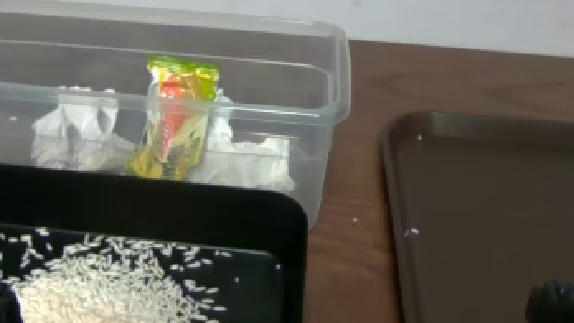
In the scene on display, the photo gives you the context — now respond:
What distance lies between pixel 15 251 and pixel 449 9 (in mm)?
486

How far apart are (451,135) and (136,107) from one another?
28.0 centimetres

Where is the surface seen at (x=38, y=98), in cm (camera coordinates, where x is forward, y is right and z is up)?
(28.3, -13.4, 3.4)

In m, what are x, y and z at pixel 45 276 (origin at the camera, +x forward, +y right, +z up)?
(0.306, -0.138, -0.065)

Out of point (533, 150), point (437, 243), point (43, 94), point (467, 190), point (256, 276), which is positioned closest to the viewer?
point (43, 94)

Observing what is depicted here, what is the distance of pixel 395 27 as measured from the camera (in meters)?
0.600

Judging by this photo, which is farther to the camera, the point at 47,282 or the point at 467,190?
the point at 467,190

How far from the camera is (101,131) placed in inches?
11.78

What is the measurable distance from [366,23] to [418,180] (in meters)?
0.261

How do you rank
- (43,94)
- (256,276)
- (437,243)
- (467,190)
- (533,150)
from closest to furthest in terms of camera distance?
(43,94), (256,276), (437,243), (467,190), (533,150)

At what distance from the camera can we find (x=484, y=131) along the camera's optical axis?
46.3cm

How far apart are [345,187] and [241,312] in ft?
0.440

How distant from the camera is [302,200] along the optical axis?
0.335 metres

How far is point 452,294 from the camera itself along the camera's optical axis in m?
0.318

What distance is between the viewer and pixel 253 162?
308mm

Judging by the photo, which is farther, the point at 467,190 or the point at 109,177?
the point at 467,190

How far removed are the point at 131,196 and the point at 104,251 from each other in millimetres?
37

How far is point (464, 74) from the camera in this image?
21.86 inches

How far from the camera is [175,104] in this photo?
28.2 centimetres

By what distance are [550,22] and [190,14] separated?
40.9 centimetres

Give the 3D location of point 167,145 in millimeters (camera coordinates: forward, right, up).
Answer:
(302, -68, 9)

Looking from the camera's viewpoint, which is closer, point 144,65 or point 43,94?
point 43,94

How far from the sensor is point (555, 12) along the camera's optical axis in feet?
1.894
